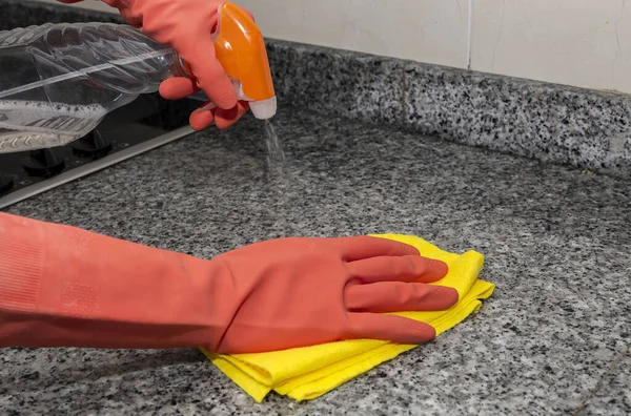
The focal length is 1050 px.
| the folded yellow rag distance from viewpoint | 76.4 centimeters |
